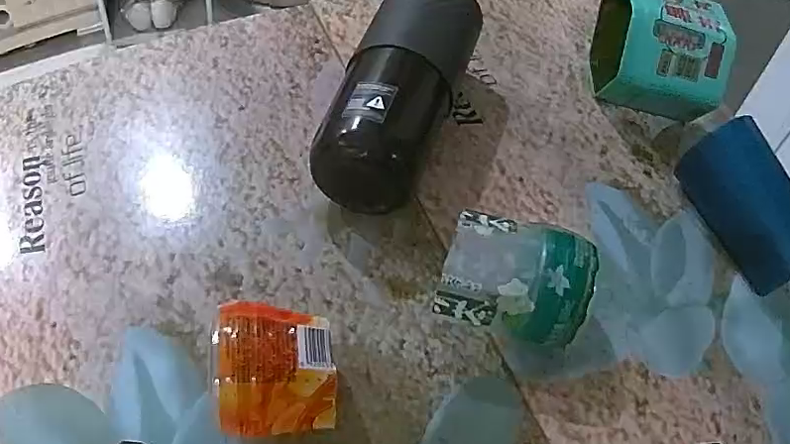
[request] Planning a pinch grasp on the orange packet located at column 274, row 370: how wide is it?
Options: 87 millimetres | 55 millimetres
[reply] 55 millimetres
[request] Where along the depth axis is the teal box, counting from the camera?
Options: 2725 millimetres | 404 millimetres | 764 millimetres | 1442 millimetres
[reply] 404 millimetres
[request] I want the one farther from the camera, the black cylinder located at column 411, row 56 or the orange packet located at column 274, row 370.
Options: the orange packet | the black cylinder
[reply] the black cylinder
